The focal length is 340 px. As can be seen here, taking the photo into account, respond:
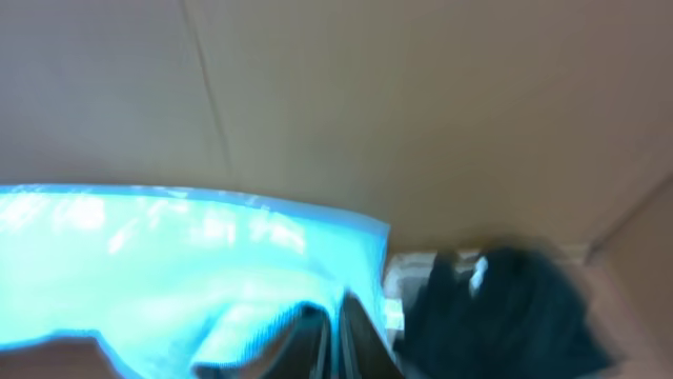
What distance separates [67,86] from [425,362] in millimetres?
526

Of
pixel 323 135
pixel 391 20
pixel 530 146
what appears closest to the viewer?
pixel 391 20

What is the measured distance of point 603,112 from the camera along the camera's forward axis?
41.4 centimetres

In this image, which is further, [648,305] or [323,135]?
[648,305]

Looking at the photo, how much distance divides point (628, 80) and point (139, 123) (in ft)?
1.839

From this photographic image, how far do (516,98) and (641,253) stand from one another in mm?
423

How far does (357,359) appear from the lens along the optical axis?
59 mm

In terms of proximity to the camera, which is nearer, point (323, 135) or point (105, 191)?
point (323, 135)

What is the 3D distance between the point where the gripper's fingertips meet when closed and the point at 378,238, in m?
0.509

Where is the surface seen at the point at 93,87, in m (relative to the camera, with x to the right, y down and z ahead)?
(-0.252, -0.105, 0.354)

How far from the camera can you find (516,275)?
50.4 centimetres

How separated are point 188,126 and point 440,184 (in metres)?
0.350

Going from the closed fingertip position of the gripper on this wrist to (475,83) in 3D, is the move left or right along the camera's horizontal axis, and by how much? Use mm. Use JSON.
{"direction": "right", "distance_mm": 158}

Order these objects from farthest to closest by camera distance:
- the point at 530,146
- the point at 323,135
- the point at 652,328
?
1. the point at 652,328
2. the point at 530,146
3. the point at 323,135

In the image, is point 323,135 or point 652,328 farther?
point 652,328

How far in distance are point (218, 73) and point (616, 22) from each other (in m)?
0.399

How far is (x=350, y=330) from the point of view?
0.231 feet

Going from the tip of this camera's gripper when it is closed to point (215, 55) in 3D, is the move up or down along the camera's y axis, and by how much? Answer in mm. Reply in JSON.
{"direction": "up", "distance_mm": 166}

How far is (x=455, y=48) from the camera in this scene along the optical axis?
0.344 m

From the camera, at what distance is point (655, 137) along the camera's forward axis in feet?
1.476

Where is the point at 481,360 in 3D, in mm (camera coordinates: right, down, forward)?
(190, 222, 436)

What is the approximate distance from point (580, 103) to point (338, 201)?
1.098 feet

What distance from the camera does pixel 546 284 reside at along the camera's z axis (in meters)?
0.489

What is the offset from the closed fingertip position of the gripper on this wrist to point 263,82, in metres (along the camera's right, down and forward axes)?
(-0.074, -0.146, 0.267)

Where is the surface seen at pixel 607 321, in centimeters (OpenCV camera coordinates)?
(48.6, 23.7, 60.0)

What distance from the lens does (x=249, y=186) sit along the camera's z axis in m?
0.488

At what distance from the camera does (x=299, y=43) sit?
331 millimetres
